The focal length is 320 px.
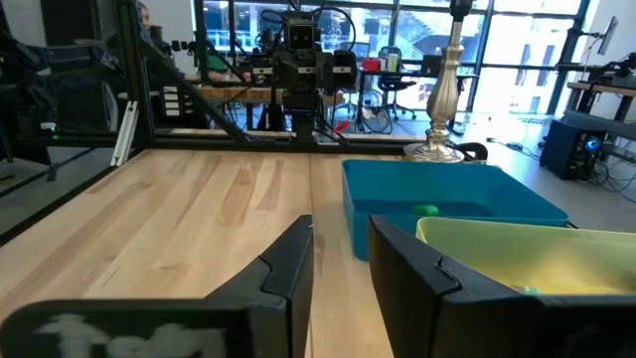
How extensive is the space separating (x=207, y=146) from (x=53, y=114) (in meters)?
0.356

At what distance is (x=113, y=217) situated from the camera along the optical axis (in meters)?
0.453

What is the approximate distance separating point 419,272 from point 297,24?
22.99 inches

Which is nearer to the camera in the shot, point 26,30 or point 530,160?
point 26,30

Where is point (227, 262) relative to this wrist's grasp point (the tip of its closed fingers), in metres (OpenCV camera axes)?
(-0.113, 0.079, 0.265)

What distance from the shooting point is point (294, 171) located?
0.647 metres

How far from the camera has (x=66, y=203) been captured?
483 mm

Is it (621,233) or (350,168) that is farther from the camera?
(350,168)

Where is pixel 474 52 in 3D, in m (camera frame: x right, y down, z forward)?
(2.061, -1.636, 4.208)

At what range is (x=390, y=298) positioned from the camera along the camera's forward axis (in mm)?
92

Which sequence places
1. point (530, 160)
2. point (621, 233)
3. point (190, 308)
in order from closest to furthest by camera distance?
point (190, 308)
point (621, 233)
point (530, 160)

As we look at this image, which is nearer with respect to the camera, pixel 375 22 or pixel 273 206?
pixel 273 206

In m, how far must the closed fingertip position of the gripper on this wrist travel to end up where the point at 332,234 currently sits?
0.335

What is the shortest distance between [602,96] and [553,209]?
13.888 feet

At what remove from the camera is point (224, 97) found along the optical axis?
1.687 meters

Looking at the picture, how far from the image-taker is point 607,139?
9.755ft

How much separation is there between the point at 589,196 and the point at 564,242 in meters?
3.000

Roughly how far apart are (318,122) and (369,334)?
548 millimetres

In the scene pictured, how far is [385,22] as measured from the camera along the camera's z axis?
13.248ft

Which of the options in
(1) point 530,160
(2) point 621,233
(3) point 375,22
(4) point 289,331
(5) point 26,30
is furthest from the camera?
(3) point 375,22

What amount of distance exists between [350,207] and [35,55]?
32.40 inches

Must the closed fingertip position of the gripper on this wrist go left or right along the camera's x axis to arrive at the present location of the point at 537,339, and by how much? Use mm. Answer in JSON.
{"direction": "right", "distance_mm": 17}

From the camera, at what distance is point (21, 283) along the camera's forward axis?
32.5cm

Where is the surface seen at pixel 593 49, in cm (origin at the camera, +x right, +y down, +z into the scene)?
(300.0, -138.8, 348.2)

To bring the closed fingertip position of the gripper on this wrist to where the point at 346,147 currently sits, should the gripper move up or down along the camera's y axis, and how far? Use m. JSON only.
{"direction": "up", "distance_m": 0.089}

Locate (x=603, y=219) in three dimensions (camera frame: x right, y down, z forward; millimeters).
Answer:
(2007, 290, 2247)

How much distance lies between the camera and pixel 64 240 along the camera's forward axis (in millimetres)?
397
